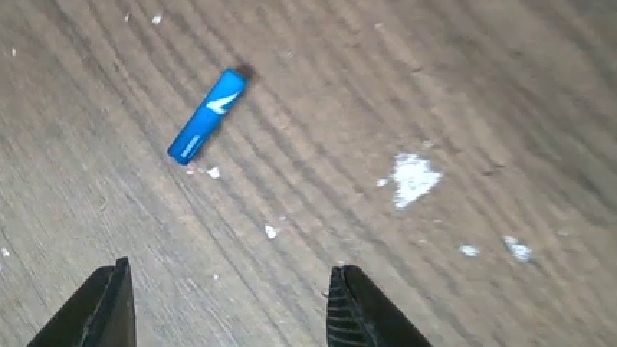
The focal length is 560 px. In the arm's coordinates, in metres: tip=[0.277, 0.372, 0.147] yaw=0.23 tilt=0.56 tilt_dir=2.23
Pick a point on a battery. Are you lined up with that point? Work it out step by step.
Battery: at (207, 115)
Going straight down, the gripper lands at: (337, 209)
Offset right in the image ≈ -0.049 m
Offset up in the image ≈ 0.036 m
Image right, in the arm's axes = (cos(yaw), sin(yaw)) = (cos(0.23), sin(0.23)) = (0.974, 0.228)
Image up, in the arm's axes = (-sin(yaw), cos(yaw)) = (-0.228, 0.974)
Move = offset right * image right + offset up * image up = -0.049 * (0.974, 0.228) + 0.036 * (-0.228, 0.974) = (-0.056, 0.024) m
New position = tip + move = (0.277, 0.372) + (-0.056, 0.024) = (0.221, 0.396) m
Distance to move = sqrt((-0.056)^2 + 0.024^2) = 0.061 m
Lined up (within 0.02 m)? 0.061 >= 0.02, so no
